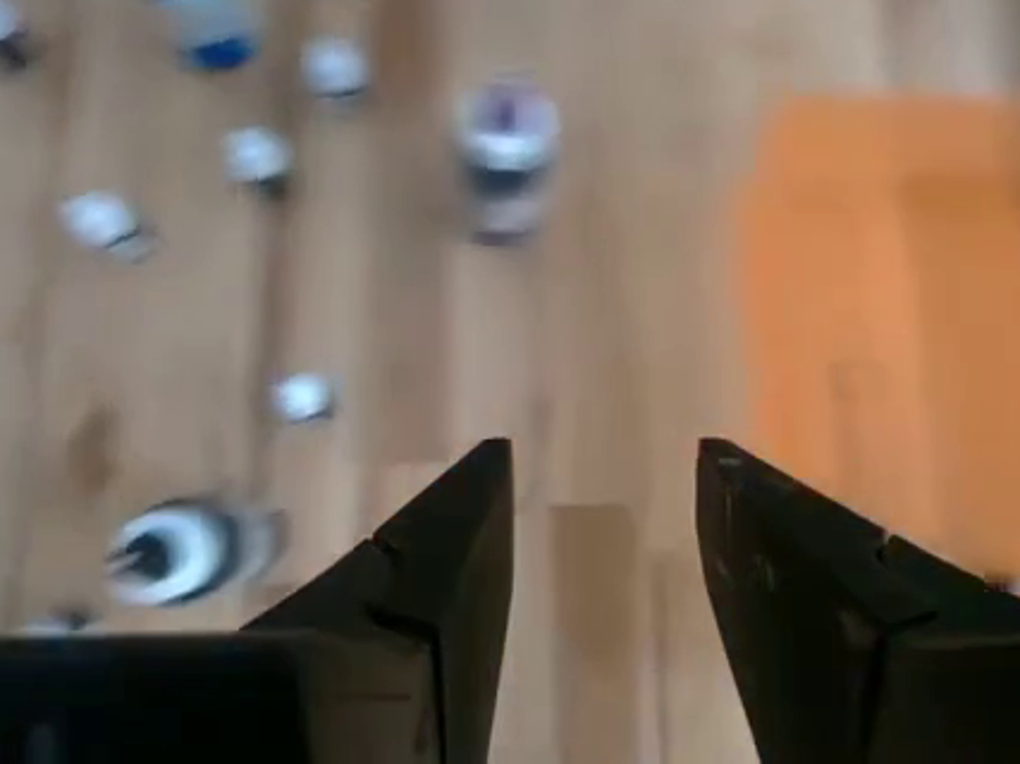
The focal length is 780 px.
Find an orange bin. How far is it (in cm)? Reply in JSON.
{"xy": [994, 385], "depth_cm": 36.8}
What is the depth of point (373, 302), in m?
0.351
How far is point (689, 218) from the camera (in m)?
0.371
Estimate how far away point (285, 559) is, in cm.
32.7
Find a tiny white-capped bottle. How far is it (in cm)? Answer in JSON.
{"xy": [99, 216], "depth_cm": 31.1}
